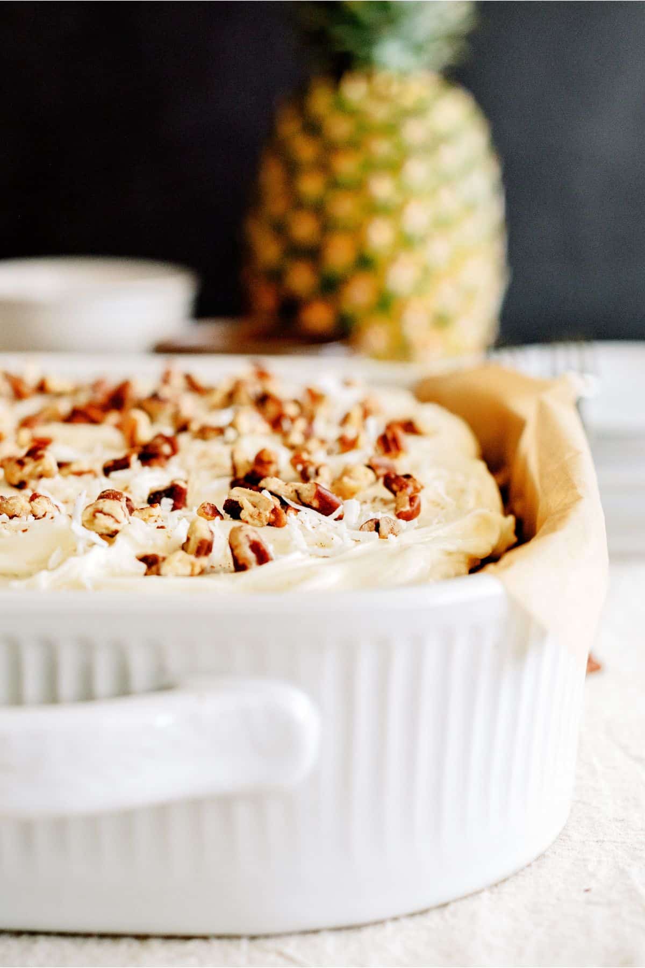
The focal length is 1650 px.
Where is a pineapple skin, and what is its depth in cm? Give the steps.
Position in the image: (381, 219)
Edge pixels: (358, 71), (401, 358)
Size in the image = √((401 - 358)² + (358 - 71)²) = 290 px
Physical size ≈ 12.6 cm
Distance = focal length × physical size / size in the image = 1650 × 12.6 / 290 = 71.7 cm
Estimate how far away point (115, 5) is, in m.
0.83
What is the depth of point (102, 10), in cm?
83.1
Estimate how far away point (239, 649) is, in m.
0.37
